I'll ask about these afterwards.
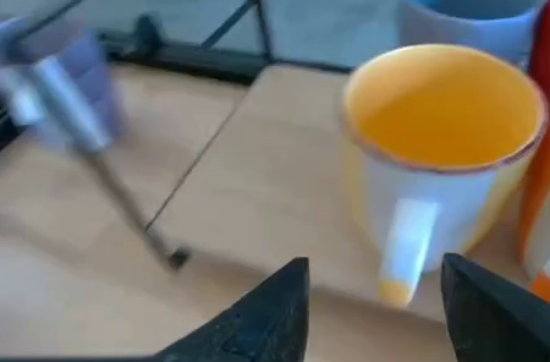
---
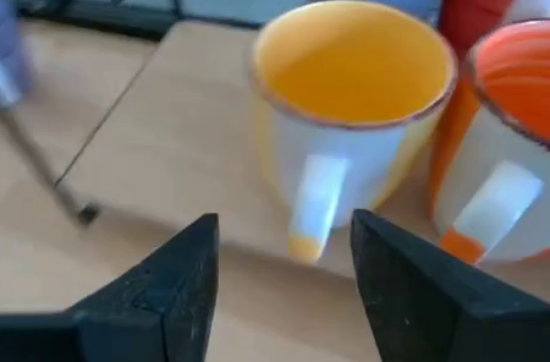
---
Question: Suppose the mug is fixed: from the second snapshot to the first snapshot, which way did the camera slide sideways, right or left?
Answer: Left.

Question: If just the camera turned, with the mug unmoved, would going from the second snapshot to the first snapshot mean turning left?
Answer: Yes.

